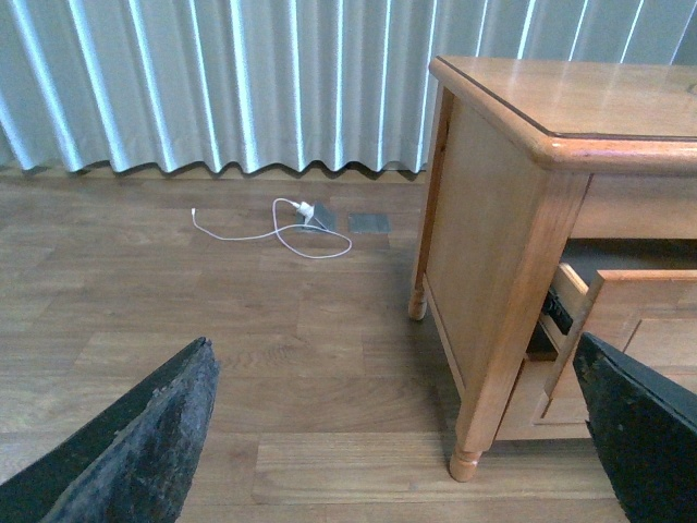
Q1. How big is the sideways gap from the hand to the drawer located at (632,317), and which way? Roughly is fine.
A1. right: 8 inches

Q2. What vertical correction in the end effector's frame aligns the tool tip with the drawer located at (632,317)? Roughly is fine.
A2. down: 5 inches

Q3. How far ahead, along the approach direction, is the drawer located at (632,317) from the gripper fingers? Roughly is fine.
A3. 8 inches

